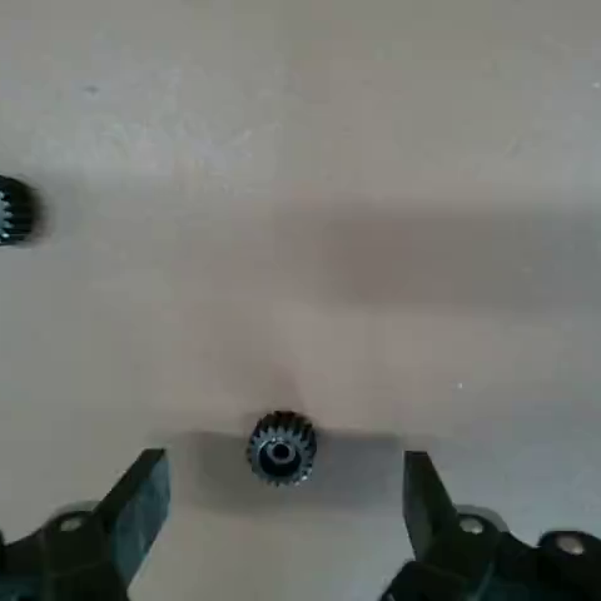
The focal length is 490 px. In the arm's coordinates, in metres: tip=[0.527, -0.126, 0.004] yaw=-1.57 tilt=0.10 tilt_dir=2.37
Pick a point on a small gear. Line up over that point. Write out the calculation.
Small gear: at (282, 445)
Going straight down, the gripper lands at: (288, 464)
Error right in the picture ≈ -0.002 m
Error up in the picture ≈ 0.006 m
Picture right, in the arm's axes = (cos(yaw), sin(yaw)) = (cos(-1.57), sin(-1.57)) = (0.001, -1.000)
Picture up, in the arm's axes = (-sin(yaw), cos(yaw)) = (1.000, 0.001)
Move = error right × picture right + error up × picture up = -0.002 × (0.001, -1.000) + 0.006 × (1.000, 0.001) = (0.006, 0.002) m
Goal = tip + move = (0.527, -0.126) + (0.006, 0.002) = (0.533, -0.124) m
Distance to move = √(0.006² + 0.002²) = 0.006 m
Lined up to begin with (within 0.02 m)? 0.006 < 0.02, so yes
